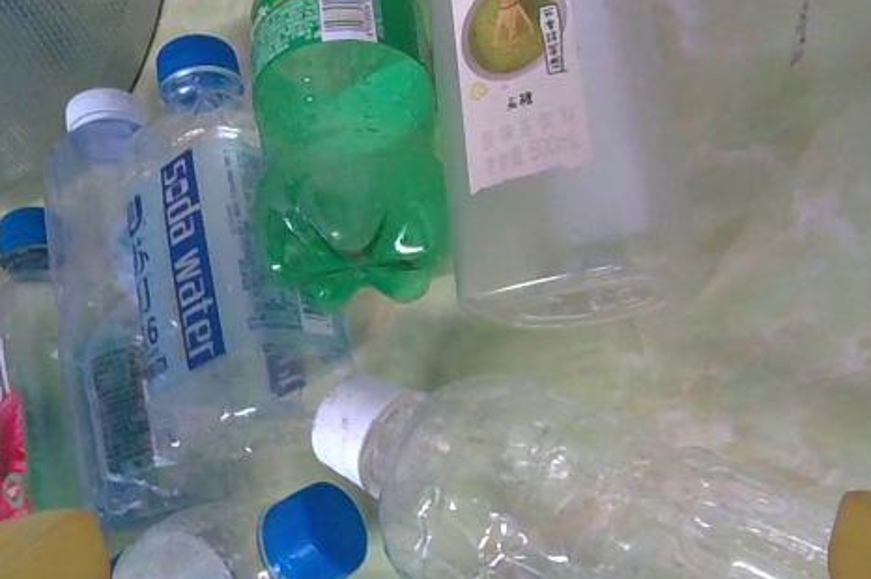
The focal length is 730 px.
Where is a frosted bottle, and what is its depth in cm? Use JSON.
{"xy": [561, 144], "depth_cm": 17.2}
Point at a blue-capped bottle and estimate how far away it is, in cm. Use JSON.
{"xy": [232, 340], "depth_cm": 21.8}
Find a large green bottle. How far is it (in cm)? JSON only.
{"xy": [348, 197], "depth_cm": 20.1}
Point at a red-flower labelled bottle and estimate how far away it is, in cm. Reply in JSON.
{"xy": [25, 466], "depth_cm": 26.1}
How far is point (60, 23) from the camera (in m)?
0.33
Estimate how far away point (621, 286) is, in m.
0.17
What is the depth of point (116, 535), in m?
0.25
